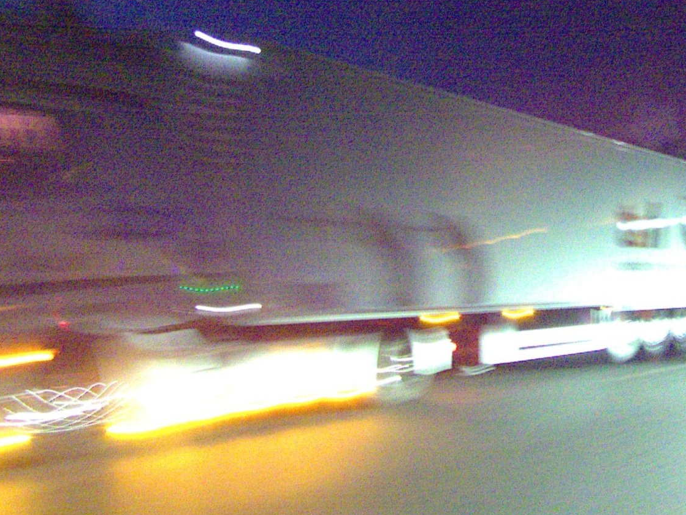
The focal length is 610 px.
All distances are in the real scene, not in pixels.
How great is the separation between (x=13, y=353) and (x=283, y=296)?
8.17 feet

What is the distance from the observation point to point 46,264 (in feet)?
17.5

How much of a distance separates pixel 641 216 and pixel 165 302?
9000mm

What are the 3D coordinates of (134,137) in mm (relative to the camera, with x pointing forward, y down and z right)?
(5754, -1052, -1890)

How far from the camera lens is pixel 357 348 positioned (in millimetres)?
7169

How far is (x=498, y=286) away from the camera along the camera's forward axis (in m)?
8.61

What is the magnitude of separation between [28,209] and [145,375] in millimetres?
1683

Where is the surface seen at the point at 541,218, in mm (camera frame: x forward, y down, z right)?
(9240, -571, 3068)

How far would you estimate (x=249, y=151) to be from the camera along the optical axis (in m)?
6.74

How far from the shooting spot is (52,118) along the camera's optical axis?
5.60 m

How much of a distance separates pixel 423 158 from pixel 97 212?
401 centimetres

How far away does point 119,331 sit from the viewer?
20.6 ft

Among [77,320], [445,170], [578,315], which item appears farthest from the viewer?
[578,315]

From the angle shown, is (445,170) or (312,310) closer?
(312,310)

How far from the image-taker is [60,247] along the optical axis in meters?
5.39

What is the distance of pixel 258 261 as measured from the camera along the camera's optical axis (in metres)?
6.73

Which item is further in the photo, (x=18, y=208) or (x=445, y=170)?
(x=445, y=170)

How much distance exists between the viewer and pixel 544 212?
929 centimetres

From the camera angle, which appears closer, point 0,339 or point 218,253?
point 0,339

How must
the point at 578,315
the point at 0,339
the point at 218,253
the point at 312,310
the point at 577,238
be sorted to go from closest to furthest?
the point at 0,339 → the point at 218,253 → the point at 312,310 → the point at 577,238 → the point at 578,315

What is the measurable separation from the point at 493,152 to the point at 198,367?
5068 millimetres

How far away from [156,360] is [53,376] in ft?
4.21

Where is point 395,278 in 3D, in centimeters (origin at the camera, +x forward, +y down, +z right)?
(744, 25, 66)
